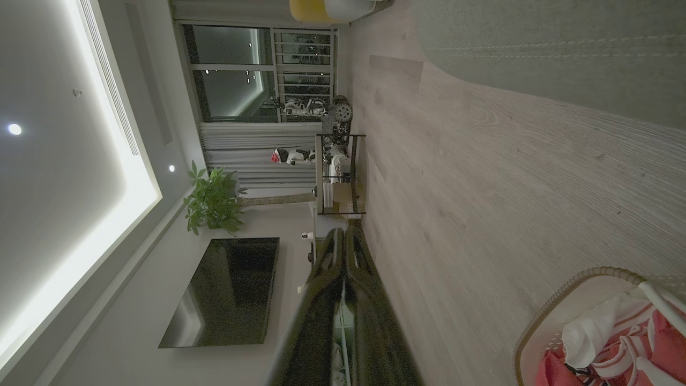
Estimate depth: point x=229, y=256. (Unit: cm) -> About 269.0 centimeters.
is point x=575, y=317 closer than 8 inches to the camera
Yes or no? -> No
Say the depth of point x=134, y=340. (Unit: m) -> Approximately 2.044 meters.
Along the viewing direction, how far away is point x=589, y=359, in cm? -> Close to 36.1 centimeters.
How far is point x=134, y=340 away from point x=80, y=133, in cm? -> ~212.2 centimeters
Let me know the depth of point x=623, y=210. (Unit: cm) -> Around 42.0 centimeters.
